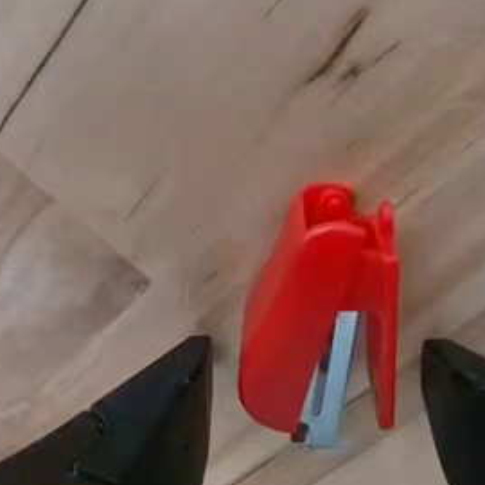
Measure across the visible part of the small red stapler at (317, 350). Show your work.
True span ≈ 4.6 cm
Opposite edges: (314, 446), (325, 182)
Apparent span = √((325 - 314)² + (446 - 182)²) = 264 px
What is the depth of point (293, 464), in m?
0.125
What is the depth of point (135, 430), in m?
0.069
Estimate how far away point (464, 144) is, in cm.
8.9
